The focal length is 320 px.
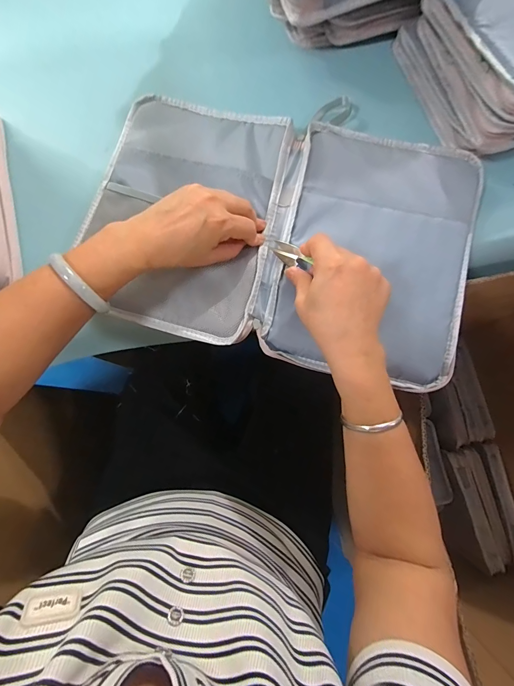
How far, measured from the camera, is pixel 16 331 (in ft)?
0.839

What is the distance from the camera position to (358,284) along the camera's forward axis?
0.911 feet

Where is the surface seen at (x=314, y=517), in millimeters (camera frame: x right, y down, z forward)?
(77, 233, 422)

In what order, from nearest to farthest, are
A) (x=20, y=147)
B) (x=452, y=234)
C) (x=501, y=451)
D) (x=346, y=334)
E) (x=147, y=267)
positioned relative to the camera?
(x=346, y=334)
(x=147, y=267)
(x=452, y=234)
(x=20, y=147)
(x=501, y=451)

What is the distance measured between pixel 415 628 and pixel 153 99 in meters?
0.606

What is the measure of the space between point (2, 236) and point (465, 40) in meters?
0.555

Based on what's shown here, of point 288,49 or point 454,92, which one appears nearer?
point 454,92

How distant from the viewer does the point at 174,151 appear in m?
0.391

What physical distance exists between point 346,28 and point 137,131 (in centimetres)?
30.8

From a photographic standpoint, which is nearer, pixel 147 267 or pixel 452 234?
pixel 147 267

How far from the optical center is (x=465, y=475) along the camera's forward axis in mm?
793

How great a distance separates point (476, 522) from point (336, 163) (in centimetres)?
85.6

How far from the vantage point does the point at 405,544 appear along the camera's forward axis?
0.273m

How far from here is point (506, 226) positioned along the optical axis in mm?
382

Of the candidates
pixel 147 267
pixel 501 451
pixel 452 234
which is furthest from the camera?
pixel 501 451

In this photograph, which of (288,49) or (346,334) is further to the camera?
(288,49)

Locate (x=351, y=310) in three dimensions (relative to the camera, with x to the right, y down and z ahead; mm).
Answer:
(82, -28, 274)

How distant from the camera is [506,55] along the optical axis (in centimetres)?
32.5

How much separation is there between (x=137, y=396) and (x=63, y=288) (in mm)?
302

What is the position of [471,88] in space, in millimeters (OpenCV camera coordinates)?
(243, -289, 359)

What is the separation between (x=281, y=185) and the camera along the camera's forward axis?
377 mm

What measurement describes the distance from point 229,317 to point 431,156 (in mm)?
307

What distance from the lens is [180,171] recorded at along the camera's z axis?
383mm
